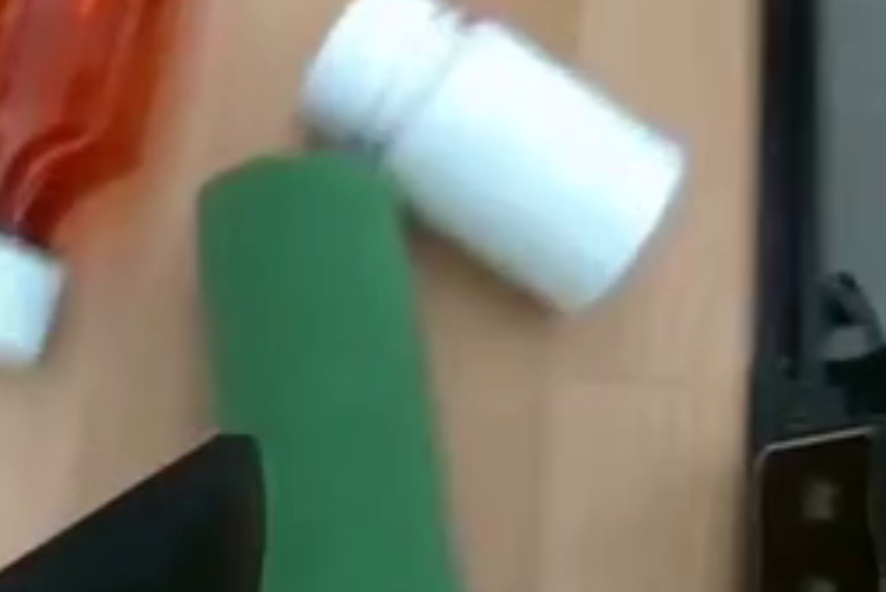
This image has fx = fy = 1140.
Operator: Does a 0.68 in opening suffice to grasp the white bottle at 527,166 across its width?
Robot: no
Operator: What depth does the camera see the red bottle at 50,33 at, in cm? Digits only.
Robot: 19.2
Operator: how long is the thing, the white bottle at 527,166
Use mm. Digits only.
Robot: 66
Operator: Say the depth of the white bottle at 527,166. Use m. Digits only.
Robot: 0.198
